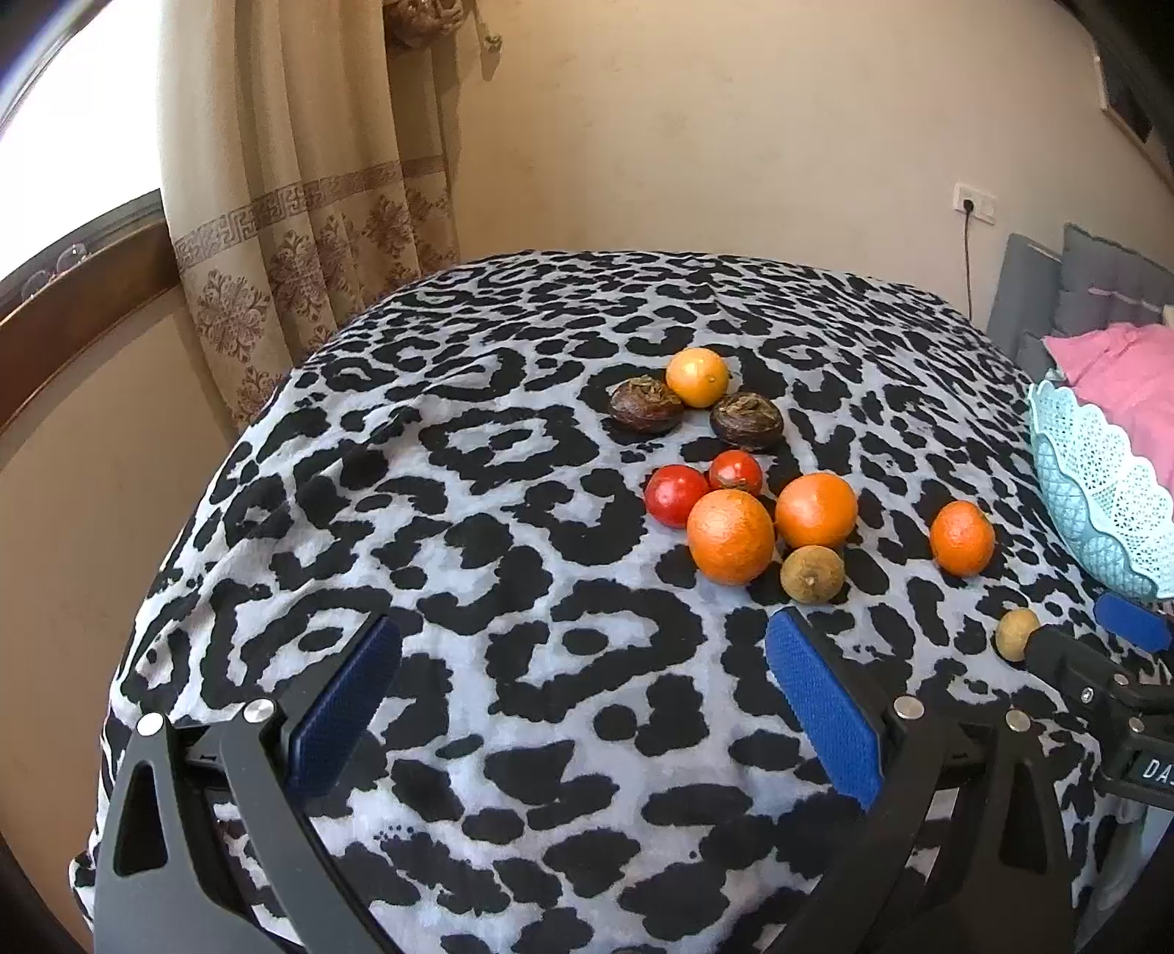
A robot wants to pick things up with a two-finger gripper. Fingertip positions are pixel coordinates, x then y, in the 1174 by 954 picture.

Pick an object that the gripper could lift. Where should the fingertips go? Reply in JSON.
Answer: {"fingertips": [[669, 561], [776, 553]]}

